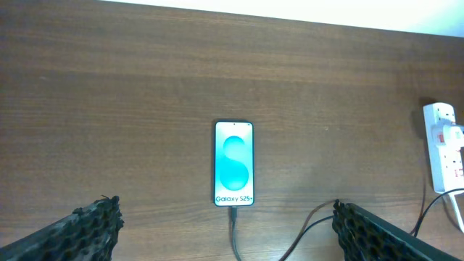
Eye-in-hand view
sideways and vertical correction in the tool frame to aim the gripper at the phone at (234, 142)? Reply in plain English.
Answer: The in-plane displacement from the gripper axis to the phone at (234, 142) amounts to 0.4 centimeters to the right and 14.7 centimeters down.
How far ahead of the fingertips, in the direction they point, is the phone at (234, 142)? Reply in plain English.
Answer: The forward distance from the fingertips along the tool axis to the phone at (234, 142) is 32.5 centimeters.
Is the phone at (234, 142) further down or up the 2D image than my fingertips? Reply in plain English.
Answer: The phone at (234, 142) is further up in the 2D image.
